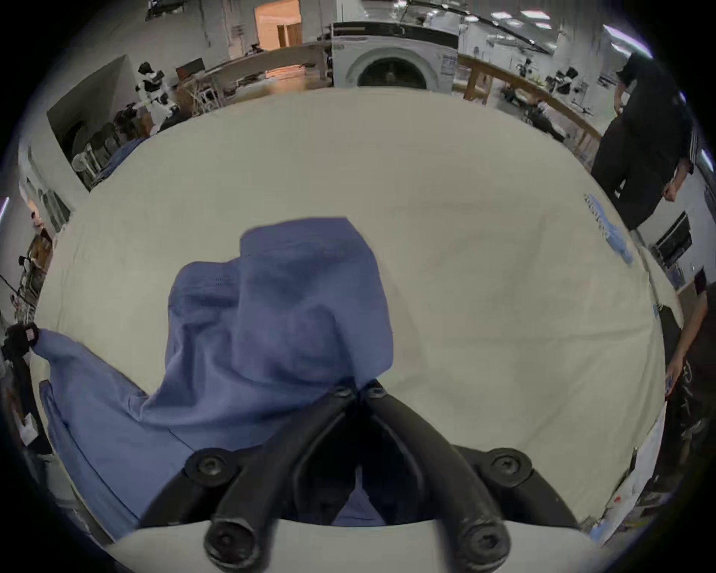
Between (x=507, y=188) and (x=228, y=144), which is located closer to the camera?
(x=507, y=188)

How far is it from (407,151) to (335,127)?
0.13 meters

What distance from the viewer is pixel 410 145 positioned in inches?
10.20

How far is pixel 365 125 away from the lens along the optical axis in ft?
0.92

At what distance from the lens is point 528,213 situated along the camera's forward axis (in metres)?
0.22

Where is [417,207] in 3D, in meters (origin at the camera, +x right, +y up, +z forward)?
(0.072, 0.096, 0.240)

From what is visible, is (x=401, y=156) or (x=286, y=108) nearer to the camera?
(x=401, y=156)

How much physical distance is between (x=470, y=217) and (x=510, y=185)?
3.92 inches

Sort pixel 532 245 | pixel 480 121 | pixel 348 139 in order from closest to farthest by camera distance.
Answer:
pixel 532 245, pixel 348 139, pixel 480 121

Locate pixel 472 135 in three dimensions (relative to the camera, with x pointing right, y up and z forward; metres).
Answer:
(0.203, 0.267, 0.276)

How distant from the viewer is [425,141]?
0.851 feet

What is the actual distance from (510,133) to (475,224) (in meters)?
0.35

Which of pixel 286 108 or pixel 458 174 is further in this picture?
pixel 286 108

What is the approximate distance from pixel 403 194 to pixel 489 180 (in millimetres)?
131

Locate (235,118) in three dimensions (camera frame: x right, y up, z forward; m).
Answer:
(-0.282, 0.389, 0.332)

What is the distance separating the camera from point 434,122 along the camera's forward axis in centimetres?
28.7

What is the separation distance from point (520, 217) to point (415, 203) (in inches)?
5.95

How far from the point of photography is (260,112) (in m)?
0.33

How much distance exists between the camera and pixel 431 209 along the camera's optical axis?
23.8 centimetres

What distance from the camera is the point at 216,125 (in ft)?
1.08

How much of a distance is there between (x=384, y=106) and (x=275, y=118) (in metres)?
0.22

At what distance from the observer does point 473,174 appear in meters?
0.24

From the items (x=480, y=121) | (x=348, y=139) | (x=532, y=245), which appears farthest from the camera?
(x=480, y=121)
